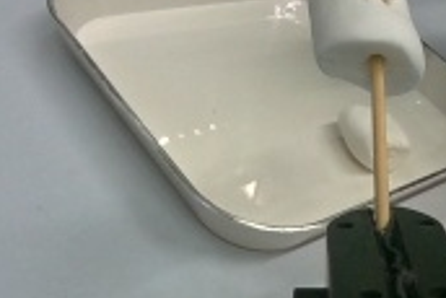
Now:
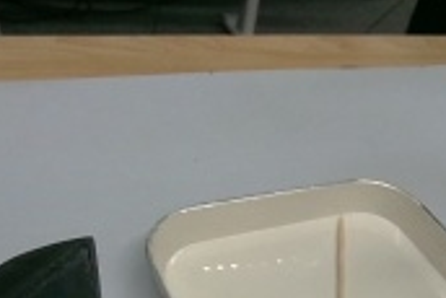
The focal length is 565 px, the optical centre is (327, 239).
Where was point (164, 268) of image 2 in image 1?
[75, 31]
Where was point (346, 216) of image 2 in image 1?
[272, 1]
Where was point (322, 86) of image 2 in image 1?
out of view
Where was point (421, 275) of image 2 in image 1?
hidden
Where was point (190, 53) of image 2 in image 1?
out of view
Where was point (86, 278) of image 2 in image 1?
on the gripper
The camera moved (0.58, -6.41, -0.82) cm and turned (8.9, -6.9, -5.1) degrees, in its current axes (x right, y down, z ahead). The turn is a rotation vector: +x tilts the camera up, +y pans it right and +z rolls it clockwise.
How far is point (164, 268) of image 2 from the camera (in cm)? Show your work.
Match in image 1: (75, 31)
Lens distortion: small
Without the rotation = (75, 31) rotated by (-8.9, 6.9, 5.1) degrees = (176, 116)
Parallax in y = 116 − 268 = -152 px
Pixels from centre = 116 − 239 = -123 px
Depth = (focal length × move down − pixels from centre × move ahead) ÷ parallax = (565 × (-6.41) − (-123) × (-0.82)) ÷ (-152) = (-3621.65 − 100.86) ÷ (-152) = -3722.51 ÷ (-152) = 24.5 cm
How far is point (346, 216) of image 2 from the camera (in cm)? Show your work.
Match in image 1: (272, 1)
Lens distortion: small
Without the rotation = (272, 1) rotated by (-8.9, 6.9, 5.1) degrees = (358, 98)
Parallax in y = 98 − 216 = -118 px
Pixels from centre = 98 − 239 = -141 px
Depth = (focal length × move down − pixels from centre × move ahead) ÷ parallax = (565 × (-6.41) − (-141) × (-0.82)) ÷ (-118) = (-3621.65 − 115.62) ÷ (-118) = -3737.27 ÷ (-118) = 31.7 cm
